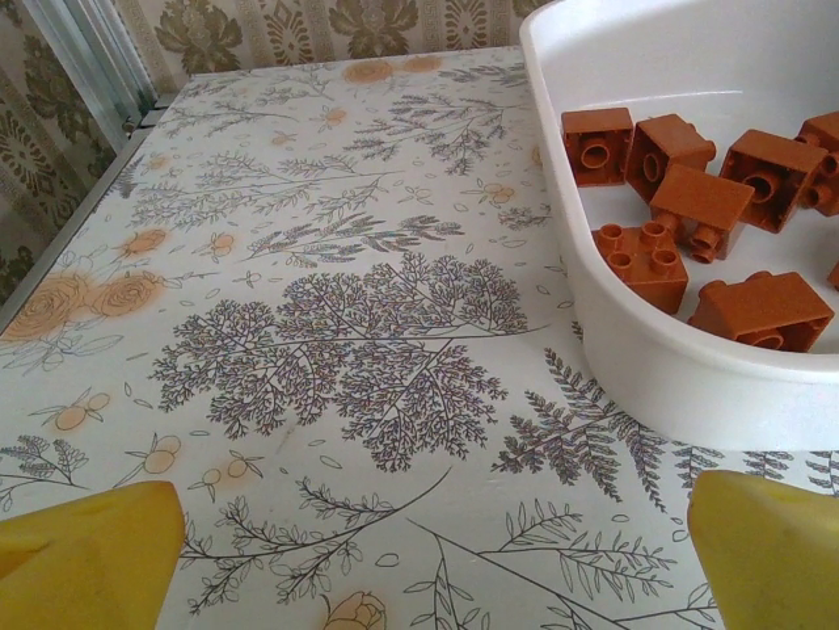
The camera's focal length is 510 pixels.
1. How far does the arm still need to advance before the fingertips are even with the white container at pixel (736, 66)? Roughly is fine.
244 millimeters along the approach axis.
2. Based on this wrist cam shot, is the white container at pixel (736, 66) left of where the TCP is now?
No.
